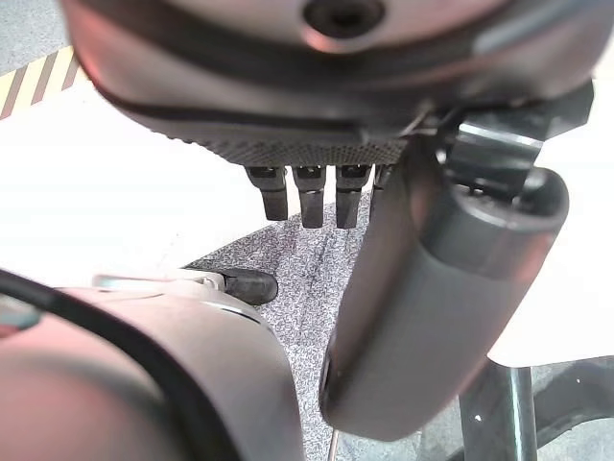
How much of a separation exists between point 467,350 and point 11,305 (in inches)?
5.36

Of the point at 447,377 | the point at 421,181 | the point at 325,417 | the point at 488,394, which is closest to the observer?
the point at 421,181

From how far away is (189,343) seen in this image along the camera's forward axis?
11.2cm

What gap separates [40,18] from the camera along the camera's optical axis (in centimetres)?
66.6

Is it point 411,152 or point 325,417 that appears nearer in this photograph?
point 411,152

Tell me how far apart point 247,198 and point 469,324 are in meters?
0.58

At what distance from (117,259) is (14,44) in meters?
0.62

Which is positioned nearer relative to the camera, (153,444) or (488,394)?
(153,444)

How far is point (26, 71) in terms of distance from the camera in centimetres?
65.1

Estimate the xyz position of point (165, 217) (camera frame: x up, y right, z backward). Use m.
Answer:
(0.049, -0.304, -0.567)

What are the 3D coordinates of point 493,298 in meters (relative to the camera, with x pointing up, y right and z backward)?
(-0.012, 0.037, -0.063)

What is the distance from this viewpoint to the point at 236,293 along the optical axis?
0.56m

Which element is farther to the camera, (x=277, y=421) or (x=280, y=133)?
(x=277, y=421)

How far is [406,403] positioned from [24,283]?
130 mm

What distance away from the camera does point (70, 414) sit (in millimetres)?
73

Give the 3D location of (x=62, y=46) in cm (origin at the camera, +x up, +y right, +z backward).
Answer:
(47.0, -61.9, -67.7)

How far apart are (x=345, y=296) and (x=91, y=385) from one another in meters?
0.08

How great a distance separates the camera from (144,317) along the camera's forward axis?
11.2cm

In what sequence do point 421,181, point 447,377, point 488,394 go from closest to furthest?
point 421,181, point 447,377, point 488,394

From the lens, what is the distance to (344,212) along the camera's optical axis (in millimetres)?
177

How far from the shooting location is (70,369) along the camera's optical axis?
3.28 inches

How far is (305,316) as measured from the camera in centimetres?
61.5

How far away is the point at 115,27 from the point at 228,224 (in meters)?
0.57
